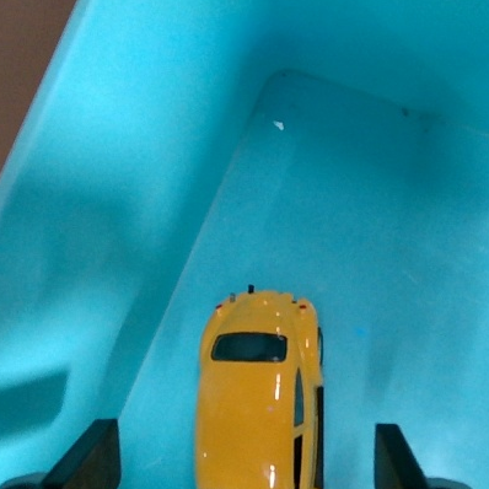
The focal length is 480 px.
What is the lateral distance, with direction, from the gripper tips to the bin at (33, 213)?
2.0 inches left
